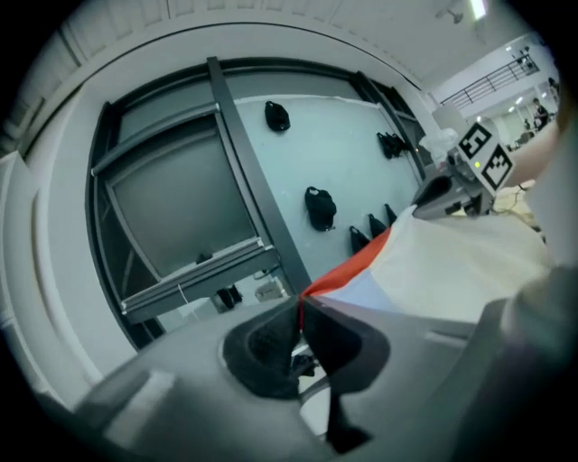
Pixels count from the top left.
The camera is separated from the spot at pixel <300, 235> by 69.9 centimetres.
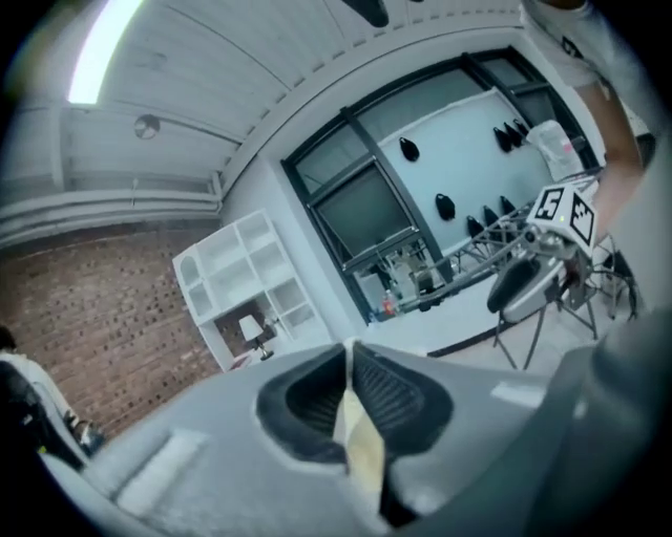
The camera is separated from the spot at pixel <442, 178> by 120.0 centimetres.
